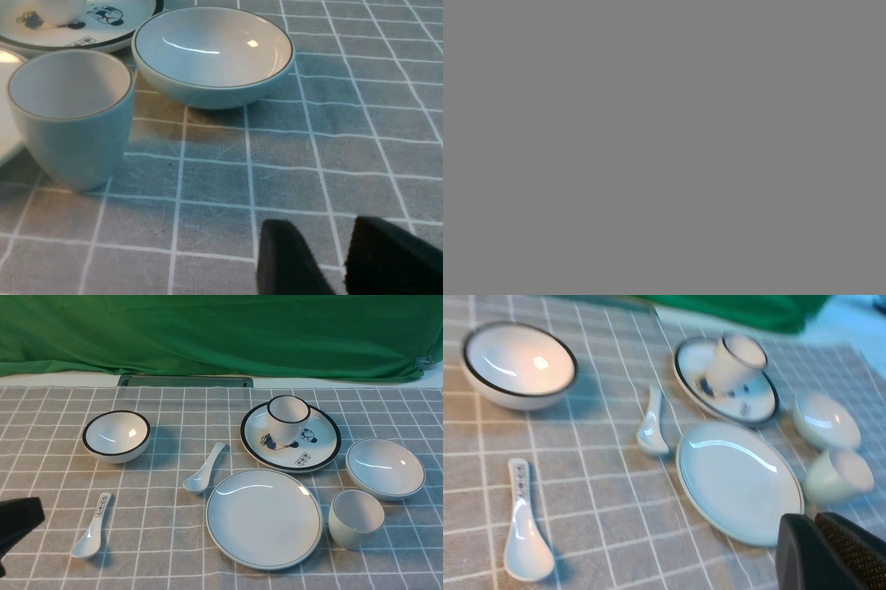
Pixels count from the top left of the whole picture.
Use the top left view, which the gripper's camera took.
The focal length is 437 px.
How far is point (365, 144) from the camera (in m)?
0.322
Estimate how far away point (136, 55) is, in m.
0.343
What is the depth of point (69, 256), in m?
0.252
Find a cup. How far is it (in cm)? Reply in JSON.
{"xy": [72, 118], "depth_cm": 22.9}
